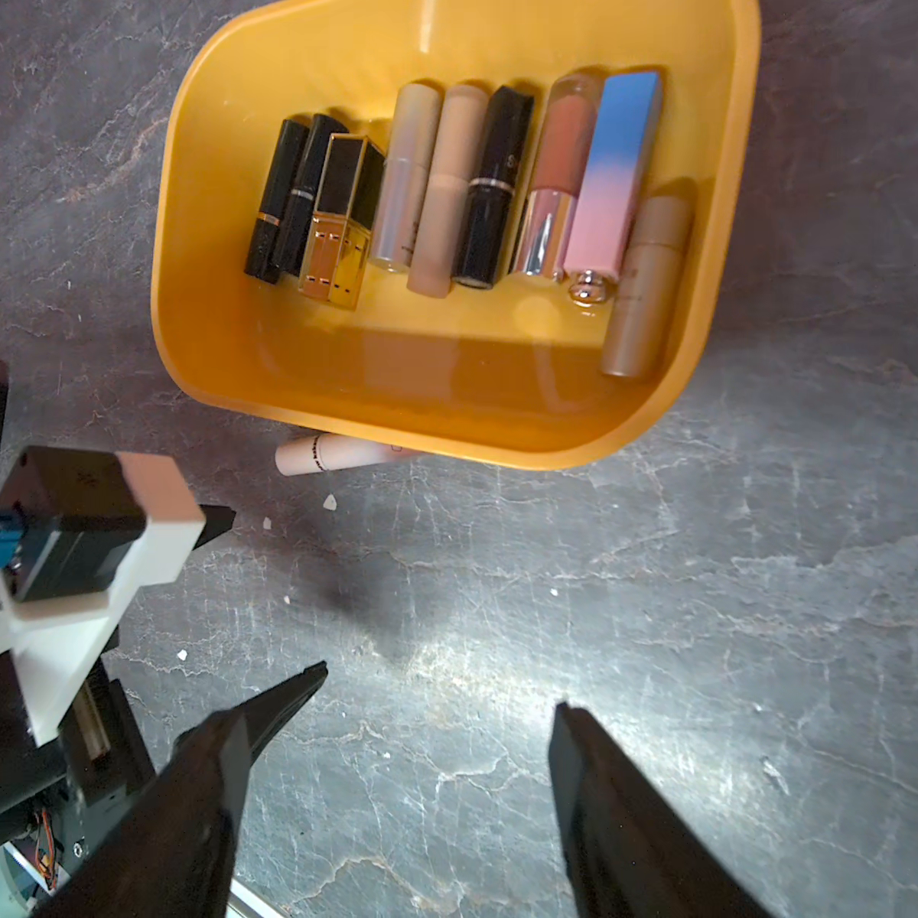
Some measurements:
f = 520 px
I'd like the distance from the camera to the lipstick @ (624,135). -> ~19.9 centimeters
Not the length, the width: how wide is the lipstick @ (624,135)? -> ~2.1 centimeters
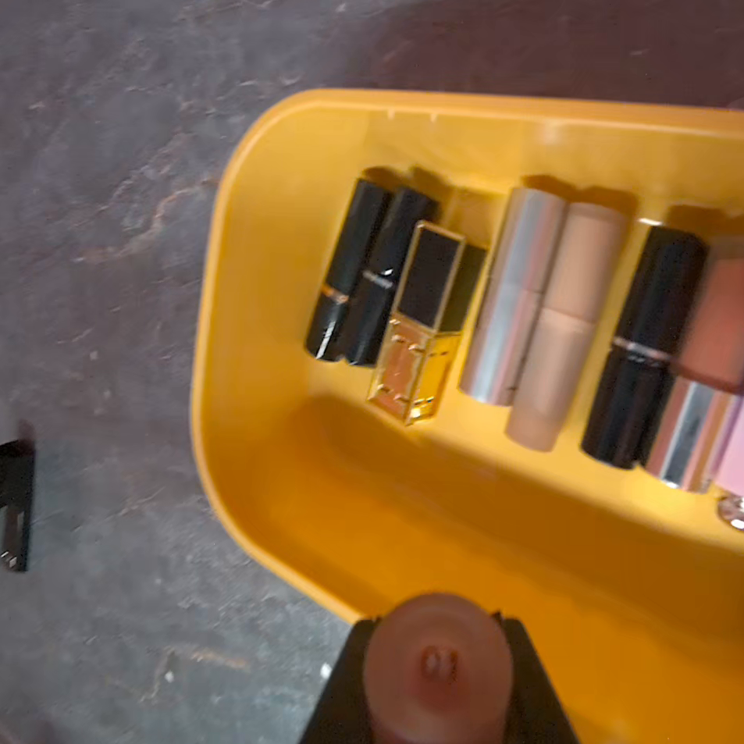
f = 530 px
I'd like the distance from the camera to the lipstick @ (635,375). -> ~17.6 centimeters
